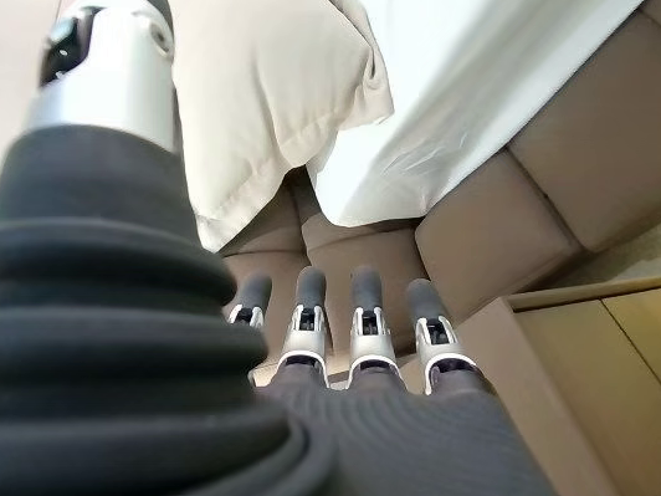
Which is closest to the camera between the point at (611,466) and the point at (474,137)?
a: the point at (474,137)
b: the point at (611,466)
b
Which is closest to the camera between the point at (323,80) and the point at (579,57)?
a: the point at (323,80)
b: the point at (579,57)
b
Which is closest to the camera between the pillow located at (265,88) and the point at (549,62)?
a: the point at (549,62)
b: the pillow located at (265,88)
a
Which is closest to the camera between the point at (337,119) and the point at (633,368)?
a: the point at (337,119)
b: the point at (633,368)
b
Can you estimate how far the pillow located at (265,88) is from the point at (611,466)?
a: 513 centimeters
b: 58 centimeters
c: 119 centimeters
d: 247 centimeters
b
